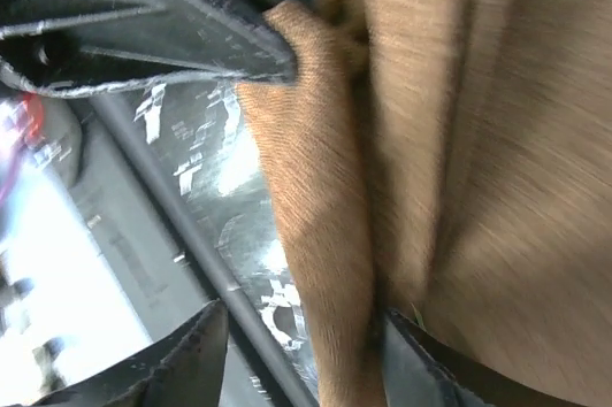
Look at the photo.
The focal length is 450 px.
1. Is the cloth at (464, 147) positioned less than 4.7 centimetres from the arm's fingertips? Reply YES or NO.
NO
